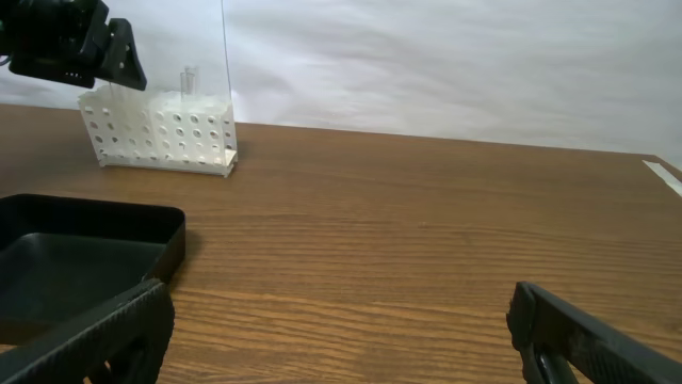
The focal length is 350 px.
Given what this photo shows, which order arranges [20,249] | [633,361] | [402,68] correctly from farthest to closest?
1. [402,68]
2. [20,249]
3. [633,361]

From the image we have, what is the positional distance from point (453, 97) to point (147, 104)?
0.465m

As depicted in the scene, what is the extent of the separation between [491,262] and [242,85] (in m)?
0.478

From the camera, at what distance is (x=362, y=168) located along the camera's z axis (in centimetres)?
51.9

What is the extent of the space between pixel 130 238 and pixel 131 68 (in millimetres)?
192

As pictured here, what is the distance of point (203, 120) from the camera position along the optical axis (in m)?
0.428

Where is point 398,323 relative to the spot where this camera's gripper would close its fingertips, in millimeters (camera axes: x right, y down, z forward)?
(49, 77, 194)

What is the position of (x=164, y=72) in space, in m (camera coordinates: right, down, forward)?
(-0.298, -0.211, 0.593)

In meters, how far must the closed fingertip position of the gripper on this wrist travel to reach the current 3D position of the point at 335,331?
0.200

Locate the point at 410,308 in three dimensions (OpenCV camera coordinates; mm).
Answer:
(63, 100, 307)

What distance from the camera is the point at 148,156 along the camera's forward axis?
0.462 metres

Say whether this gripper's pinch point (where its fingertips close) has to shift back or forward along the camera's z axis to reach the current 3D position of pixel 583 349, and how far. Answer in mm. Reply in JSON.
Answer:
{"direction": "back", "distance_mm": 29}

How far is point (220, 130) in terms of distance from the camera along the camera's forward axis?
435 mm

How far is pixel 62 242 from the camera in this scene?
343 mm

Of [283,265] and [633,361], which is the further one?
[283,265]

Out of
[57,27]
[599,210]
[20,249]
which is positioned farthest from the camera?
[599,210]

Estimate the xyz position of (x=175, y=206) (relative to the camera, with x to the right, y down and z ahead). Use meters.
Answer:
(-0.193, 0.013, 0.411)

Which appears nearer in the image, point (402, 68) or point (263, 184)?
point (263, 184)

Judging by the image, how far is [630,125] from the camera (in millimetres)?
604

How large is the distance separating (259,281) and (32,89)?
2.034 ft

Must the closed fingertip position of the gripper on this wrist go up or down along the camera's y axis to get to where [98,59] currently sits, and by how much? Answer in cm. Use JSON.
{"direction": "up", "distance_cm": 16.4}

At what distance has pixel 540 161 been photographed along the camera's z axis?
0.578 meters

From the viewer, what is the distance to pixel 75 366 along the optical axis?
0.217ft

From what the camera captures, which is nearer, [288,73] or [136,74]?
[136,74]

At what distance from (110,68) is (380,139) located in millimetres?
401

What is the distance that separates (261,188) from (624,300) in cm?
40.9

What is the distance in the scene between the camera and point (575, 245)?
39.6 centimetres
